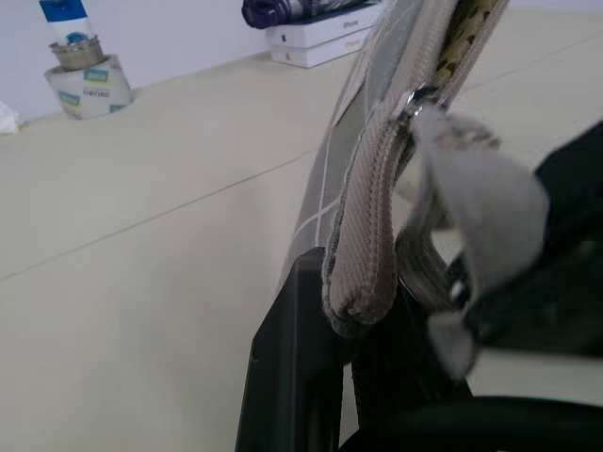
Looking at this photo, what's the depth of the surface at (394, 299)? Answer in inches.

Somewhere near 2.4 in.

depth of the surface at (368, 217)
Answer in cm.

That's 6.4 cm.

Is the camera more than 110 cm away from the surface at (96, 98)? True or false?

False

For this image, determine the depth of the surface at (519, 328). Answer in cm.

The depth is 7.7 cm.

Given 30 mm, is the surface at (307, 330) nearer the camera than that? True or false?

False

